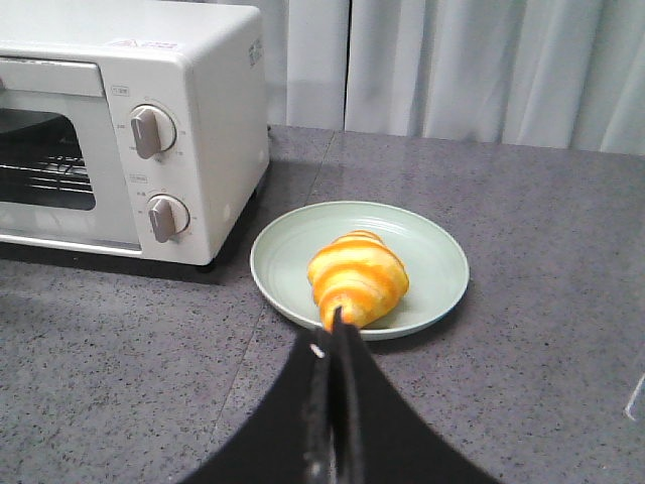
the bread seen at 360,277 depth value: 15 in
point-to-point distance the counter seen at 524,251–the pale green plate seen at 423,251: 4 in
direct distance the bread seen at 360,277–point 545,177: 15 in
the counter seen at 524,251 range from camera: 20 in
